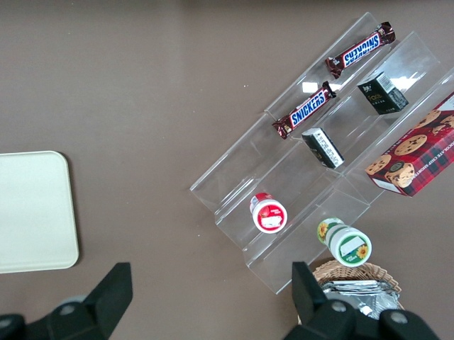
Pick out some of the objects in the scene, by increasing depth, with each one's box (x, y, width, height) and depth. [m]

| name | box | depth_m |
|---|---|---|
| white round container | [317, 217, 55, 50] | 0.391 |
| white round container | [250, 193, 37, 41] | 0.404 |
| small black box | [302, 128, 42, 41] | 0.450 |
| small black box | [358, 72, 51, 43] | 0.461 |
| brown candy bar | [272, 81, 64, 58] | 0.512 |
| clear acrylic organizer | [191, 33, 252, 260] | 0.608 |
| clear acrylic organizer | [190, 13, 207, 202] | 0.609 |
| woven wicker basket | [314, 260, 88, 33] | 0.610 |

